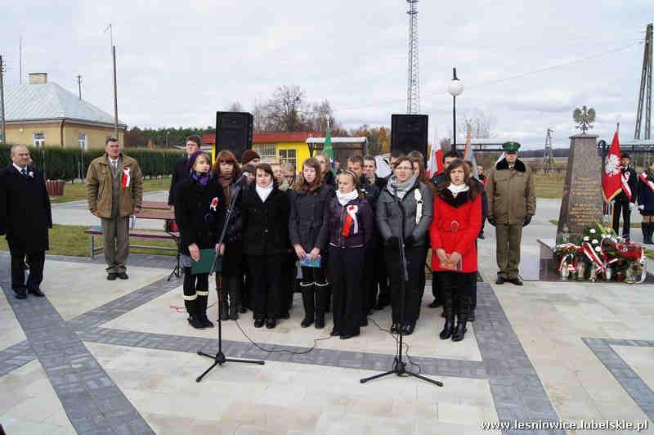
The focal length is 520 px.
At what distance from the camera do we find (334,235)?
5.18m

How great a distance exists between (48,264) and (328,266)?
18.4 ft

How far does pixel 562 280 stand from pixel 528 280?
0.47m

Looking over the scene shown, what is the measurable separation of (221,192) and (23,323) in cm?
258

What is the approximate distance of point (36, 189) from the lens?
6.55 metres

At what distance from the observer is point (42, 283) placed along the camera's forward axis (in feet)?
24.1

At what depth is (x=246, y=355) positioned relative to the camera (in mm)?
4684

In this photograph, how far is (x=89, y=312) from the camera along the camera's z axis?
5977mm

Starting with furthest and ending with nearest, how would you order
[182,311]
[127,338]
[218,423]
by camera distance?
[182,311] → [127,338] → [218,423]

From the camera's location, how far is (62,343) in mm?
4984

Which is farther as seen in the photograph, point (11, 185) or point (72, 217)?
point (72, 217)

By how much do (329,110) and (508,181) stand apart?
49277 millimetres

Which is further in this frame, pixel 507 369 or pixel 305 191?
pixel 305 191

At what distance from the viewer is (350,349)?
4859 mm

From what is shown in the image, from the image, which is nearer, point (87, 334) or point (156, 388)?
point (156, 388)

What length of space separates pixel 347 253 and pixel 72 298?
3.79 meters

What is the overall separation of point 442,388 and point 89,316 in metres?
4.06

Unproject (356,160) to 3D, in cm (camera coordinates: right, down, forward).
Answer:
(34, -67, 605)

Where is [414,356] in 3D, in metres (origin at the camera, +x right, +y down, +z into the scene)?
(0.80, 1.26, 4.69)

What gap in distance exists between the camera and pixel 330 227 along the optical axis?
17.1ft

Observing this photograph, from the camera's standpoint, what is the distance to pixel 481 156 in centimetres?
3150

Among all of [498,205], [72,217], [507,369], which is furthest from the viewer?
[72,217]

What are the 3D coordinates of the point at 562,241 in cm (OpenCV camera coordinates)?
(359, 37, 788)
